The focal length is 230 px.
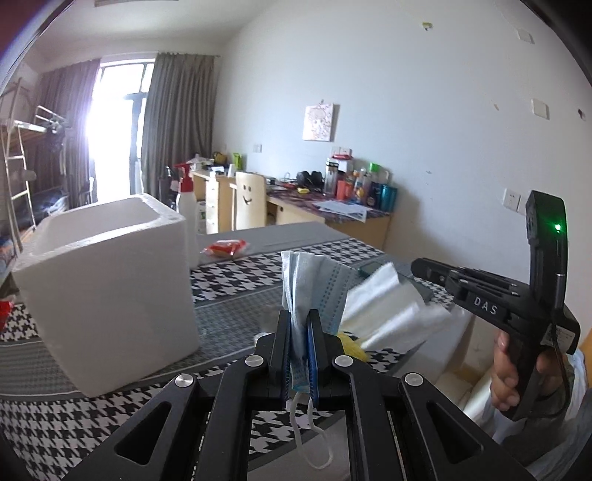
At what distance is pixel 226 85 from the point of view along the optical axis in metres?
2.583

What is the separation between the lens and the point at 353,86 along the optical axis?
3.906 feet

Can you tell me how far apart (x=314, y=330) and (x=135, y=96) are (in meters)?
4.188

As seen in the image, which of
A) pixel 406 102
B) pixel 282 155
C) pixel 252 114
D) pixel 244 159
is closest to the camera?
pixel 406 102

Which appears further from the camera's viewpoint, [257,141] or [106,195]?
[106,195]

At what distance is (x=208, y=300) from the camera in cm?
33.5

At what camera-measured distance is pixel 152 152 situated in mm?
2723

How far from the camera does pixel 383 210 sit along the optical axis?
47.78 inches

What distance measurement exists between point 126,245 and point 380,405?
18.6 centimetres

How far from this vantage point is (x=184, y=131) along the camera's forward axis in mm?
2912

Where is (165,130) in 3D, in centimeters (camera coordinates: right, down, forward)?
(-205.5, -198.5, 271.2)

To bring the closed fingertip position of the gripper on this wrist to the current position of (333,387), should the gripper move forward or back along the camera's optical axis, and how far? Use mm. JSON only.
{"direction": "back", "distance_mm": 63}

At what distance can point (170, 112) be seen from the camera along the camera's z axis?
2620 millimetres

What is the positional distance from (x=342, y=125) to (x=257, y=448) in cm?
165.9

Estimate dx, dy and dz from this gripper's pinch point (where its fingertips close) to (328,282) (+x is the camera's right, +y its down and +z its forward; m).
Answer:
(0.018, -0.020, 0.002)

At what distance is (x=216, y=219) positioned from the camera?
192.1cm

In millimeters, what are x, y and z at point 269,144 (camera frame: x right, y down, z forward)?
(-276, -1107, 2036)

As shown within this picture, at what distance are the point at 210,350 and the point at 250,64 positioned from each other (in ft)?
10.227

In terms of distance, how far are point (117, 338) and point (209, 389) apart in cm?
16.3

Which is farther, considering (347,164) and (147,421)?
(347,164)

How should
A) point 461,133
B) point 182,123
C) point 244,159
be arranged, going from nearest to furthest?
point 461,133
point 244,159
point 182,123

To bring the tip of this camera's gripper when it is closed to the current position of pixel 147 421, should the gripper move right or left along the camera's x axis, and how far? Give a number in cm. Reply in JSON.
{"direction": "left", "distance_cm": 4.4}

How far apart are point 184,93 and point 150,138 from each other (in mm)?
906

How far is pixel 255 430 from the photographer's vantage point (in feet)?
0.538

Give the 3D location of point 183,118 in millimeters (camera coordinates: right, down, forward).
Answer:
(-1823, -2217, 2803)

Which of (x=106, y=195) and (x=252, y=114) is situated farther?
(x=106, y=195)

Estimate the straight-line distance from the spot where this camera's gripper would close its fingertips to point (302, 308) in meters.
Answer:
0.019
